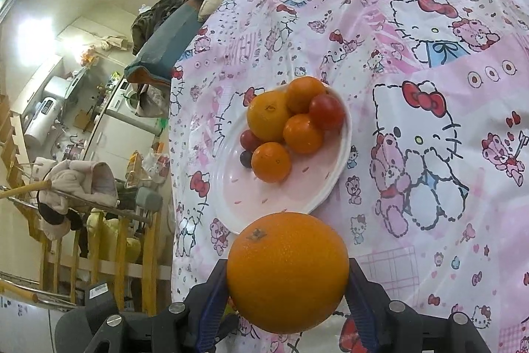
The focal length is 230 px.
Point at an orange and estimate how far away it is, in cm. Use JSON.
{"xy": [288, 262], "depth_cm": 9.3}
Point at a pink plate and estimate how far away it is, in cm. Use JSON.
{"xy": [243, 198], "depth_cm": 28.1}
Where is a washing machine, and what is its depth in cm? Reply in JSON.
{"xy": [122, 106], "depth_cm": 193.9}
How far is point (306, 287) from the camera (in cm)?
9.1
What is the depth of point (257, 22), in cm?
39.1
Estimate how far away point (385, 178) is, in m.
0.169
